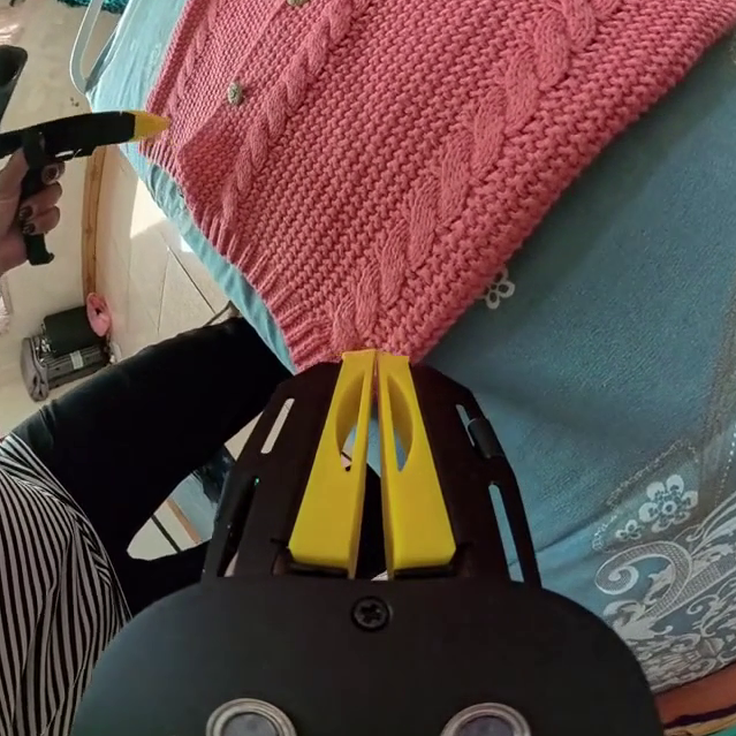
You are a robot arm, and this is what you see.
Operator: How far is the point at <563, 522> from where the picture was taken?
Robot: Roughly 17.0 cm from the viewpoint.
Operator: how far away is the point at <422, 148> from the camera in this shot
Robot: It's 14.0 cm away.
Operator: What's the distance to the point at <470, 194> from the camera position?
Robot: 13.3 cm, roughly.
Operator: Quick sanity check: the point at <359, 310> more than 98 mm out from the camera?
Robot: yes
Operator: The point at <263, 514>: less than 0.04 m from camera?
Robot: no
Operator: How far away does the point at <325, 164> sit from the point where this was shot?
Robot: 16.5 cm, roughly.
